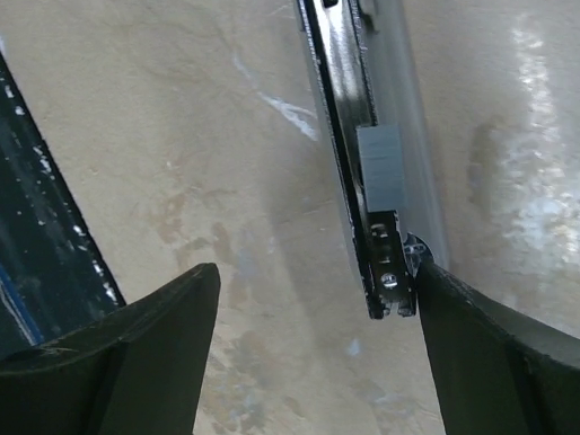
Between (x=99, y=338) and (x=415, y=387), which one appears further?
(x=415, y=387)

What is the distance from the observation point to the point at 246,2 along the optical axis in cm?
15.8

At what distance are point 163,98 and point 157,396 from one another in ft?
0.406

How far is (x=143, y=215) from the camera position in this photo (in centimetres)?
20.5

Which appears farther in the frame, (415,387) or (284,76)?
(415,387)

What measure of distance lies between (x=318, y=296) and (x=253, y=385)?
6.5 centimetres

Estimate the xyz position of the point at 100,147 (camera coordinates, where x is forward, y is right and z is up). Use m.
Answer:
(0.200, -0.083, 0.031)

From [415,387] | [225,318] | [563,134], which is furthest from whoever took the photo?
[225,318]

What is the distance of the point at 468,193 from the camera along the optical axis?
155mm

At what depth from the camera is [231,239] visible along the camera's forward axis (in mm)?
194

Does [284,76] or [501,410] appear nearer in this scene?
[501,410]

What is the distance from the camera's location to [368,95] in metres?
0.125

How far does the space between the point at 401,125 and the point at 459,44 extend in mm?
32

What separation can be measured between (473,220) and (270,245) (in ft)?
0.269

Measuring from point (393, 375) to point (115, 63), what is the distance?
17.6cm

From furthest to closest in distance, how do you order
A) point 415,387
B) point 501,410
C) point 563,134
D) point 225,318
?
point 225,318, point 415,387, point 563,134, point 501,410

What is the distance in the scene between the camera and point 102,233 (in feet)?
0.711

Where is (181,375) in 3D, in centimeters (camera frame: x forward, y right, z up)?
(11.0, -2.7, -3.9)

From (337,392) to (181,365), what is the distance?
11.6 cm

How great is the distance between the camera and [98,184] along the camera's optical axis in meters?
0.207

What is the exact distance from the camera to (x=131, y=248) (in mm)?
214

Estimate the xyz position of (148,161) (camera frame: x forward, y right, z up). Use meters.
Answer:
(0.194, -0.060, 0.024)

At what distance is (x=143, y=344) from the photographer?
0.290 ft
